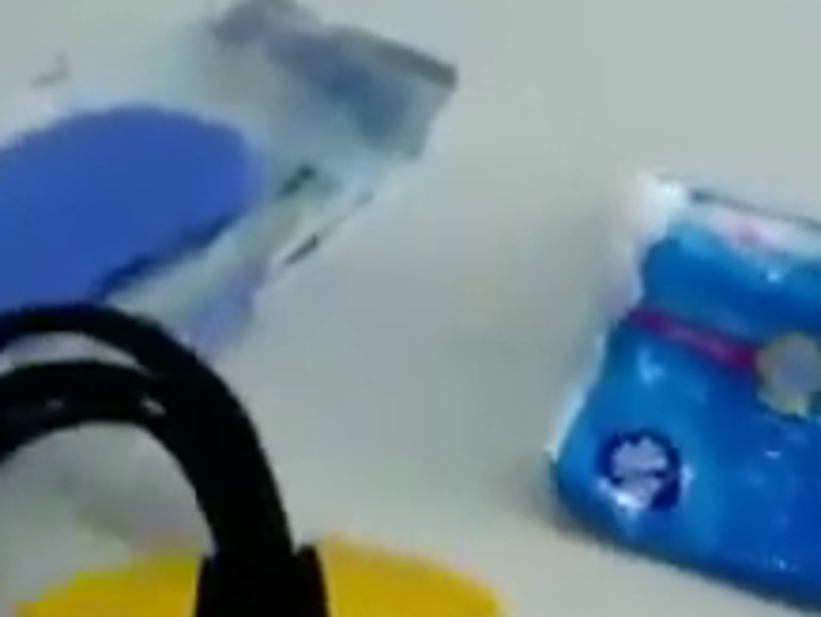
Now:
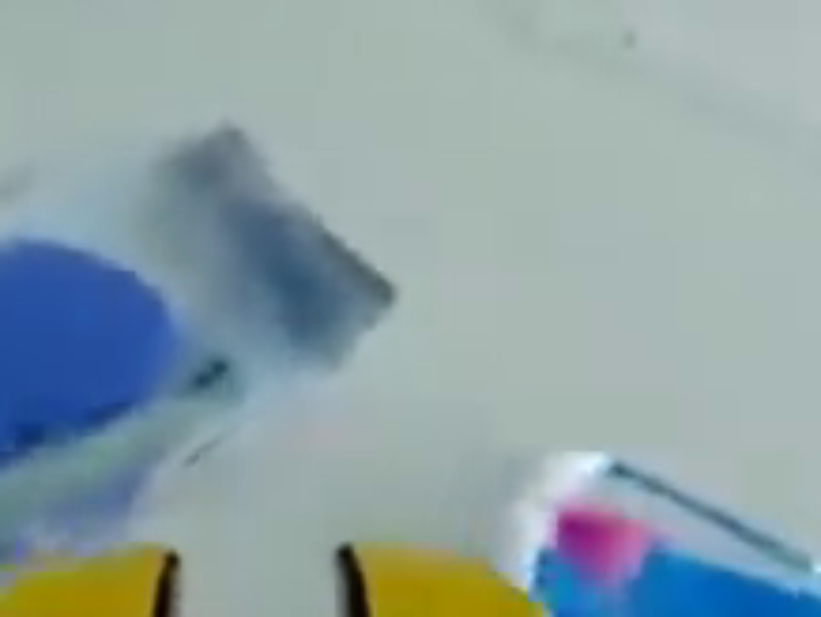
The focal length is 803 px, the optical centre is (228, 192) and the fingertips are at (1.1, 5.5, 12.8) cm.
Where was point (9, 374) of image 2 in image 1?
[91, 222]
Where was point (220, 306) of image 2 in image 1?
[290, 124]
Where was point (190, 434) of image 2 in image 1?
[294, 231]
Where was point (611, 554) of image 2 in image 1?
[725, 245]
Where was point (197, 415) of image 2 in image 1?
[298, 214]
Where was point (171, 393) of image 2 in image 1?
[266, 201]
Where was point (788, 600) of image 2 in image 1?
out of view
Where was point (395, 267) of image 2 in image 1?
[449, 57]
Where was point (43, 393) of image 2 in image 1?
[131, 229]
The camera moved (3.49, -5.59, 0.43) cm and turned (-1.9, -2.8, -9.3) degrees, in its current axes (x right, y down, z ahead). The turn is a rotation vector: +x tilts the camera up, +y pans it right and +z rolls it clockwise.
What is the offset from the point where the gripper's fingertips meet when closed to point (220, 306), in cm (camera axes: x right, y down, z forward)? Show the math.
Match in image 1: (290, 124)
Lens distortion: small
Without the rotation = (290, 124) rotated by (1.9, 2.8, 9.3) degrees = (342, 111)
Disparity in y = 111 - 306 = -195 px
Pixels from centre = 111 - 192 = -81 px
Depth = (focal length · move down - pixels from centre · move ahead) / disparity = (803 · (-5.59) - (-81) · 0.43) / (-195) = (-4488.77 - (-34.83)) / (-195) = -4453.94 / (-195) = 22.8 cm
Right of the camera = (x - centre x) · depth / focal length = (220 - 228) · 22.8 / 803 = -0.2 cm
Down from the camera = (y - centre y) · depth / focal length = (306 - 192) · 22.8 / 803 = 3.2 cm
From the fingertips = (right, down, depth) - fingertips = (-0.2, 3.2, 22.8) - (1.1, 5.5, 12.8) = (-1.3, -2.3, 10.0) cm
Between the fingers? no
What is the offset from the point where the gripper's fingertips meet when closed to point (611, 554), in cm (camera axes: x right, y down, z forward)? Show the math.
Match in image 1: (725, 245)
Lens distortion: too large to triangulate
Depth by eye ≈ 14.8 cm
Right of the camera ≈ 8.4 cm
Down from the camera ≈ 7.9 cm
From the fingertips = (right, down, depth) - fingertips = (8.4, 7.9, 14.8) - (1.1, 5.5, 12.8) = (7.3, 2.4, 2.0) cm
Between the fingers? no
